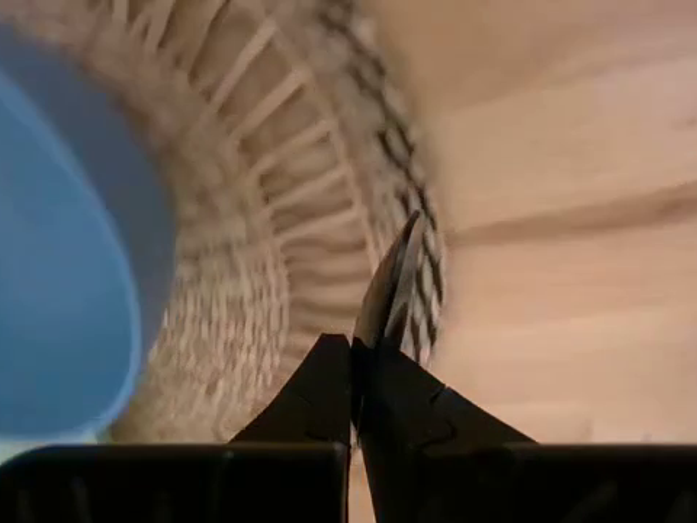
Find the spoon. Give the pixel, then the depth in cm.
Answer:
(391,284), 10.8 cm

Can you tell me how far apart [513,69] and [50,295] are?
0.642 feet

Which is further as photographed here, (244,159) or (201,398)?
(201,398)

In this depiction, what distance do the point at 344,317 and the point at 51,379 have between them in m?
0.123

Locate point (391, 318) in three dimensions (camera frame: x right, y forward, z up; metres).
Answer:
(0.009, 0.104, -0.013)

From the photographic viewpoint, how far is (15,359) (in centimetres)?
18.4

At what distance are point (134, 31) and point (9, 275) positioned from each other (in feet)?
0.379

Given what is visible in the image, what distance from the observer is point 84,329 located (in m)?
0.178

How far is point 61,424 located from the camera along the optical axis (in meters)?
0.159

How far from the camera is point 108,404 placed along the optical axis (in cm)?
14.7

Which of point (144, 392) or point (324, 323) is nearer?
point (324, 323)

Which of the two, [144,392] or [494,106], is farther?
[144,392]

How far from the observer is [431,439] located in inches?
2.38

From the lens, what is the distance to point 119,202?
0.401ft

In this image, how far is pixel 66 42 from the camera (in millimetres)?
161

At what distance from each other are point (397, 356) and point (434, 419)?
0.082 feet

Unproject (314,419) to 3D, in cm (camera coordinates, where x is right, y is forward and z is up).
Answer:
(-0.5, 6.3, -2.1)

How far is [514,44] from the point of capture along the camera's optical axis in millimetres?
147
